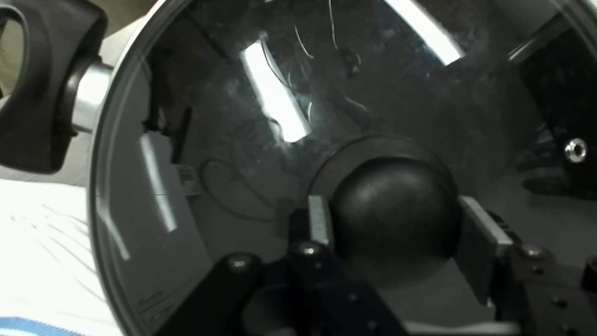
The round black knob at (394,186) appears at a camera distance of 14.6cm.
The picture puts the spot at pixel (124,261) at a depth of 19.7cm.
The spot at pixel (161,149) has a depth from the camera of 19.2cm.
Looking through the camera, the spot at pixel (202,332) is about 9.3cm away.
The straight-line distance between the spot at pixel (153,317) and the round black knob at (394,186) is 12.5cm.
